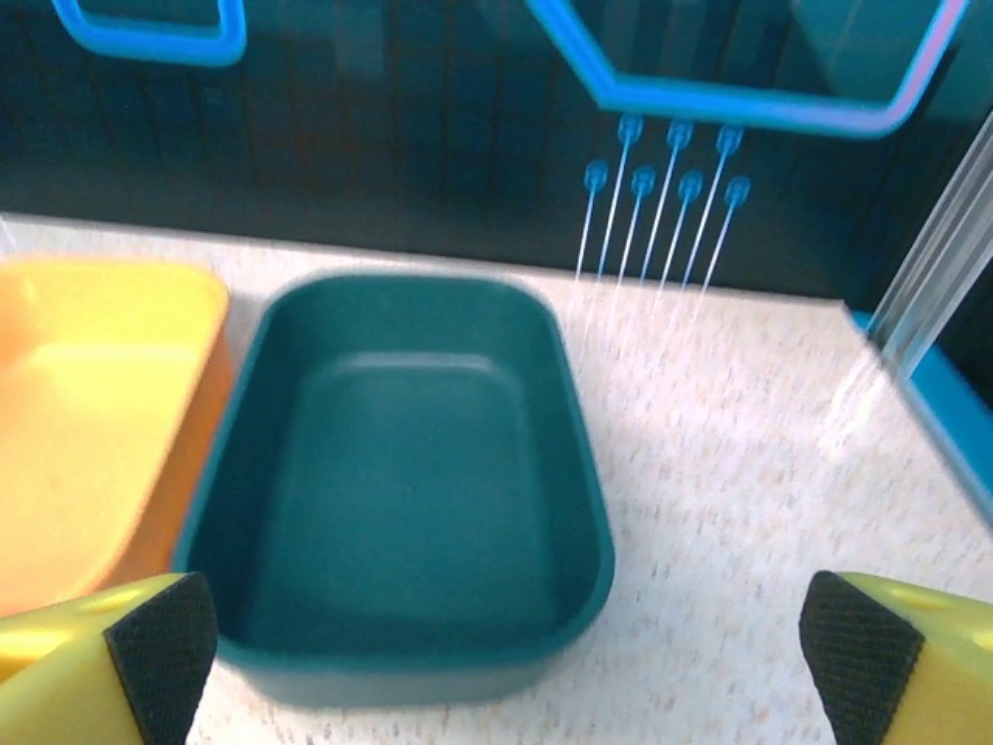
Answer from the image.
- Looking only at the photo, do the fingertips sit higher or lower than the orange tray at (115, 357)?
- The fingertips are lower in the photo.
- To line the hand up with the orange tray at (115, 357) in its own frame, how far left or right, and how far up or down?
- Go 0.246 metres to the left and 0.085 metres down.
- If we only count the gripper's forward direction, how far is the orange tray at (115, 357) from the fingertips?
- About 0.280 metres along the axis.
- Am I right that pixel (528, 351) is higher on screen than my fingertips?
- Yes.
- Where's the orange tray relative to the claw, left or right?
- Easy: left.
